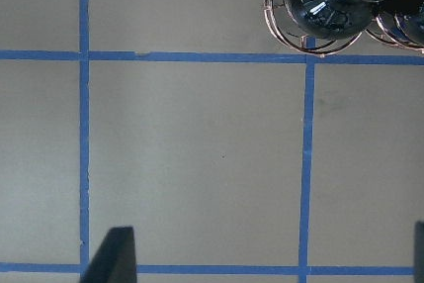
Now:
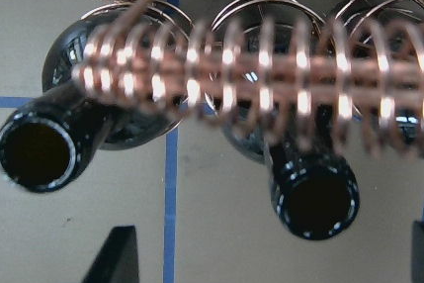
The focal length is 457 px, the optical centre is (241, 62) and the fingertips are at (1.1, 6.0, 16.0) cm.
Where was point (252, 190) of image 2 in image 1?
[374, 127]
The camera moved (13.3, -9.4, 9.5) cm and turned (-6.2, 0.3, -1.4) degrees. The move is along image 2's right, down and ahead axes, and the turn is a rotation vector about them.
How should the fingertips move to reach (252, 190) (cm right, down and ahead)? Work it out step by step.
Same point in image 1: (374, 127)
Lens distortion: small
Corrected for the turn = (374, 127) rotated by (6.2, -0.3, 1.4) degrees = (369, 80)
Shift in x = 369 - 252 = 117 px
Pixels from centre = 369 - 241 = 128 px
Depth = (focal length × move right - pixels from centre × move ahead) / shift = (457 × 13.3 - 128 × 9.5) / 117 = (6078.1 - 1216) / 117 = 4862.1 / 117 = 41.6 cm
Right of the camera = (x - centre x) × depth / focal length = (252 - 241) × 41.6 / 457 = 1.0 cm
Down from the camera = (y - centre y) × depth / focal length = (190 - 62) × 41.6 / 457 = 11.7 cm
Offset = (right, down, depth) - fingertips = (1.0, 11.7, 41.6) - (1.1, 6.0, 16.0) = (-0.1, 5.7, 25.6) cm
Between the fingers? no
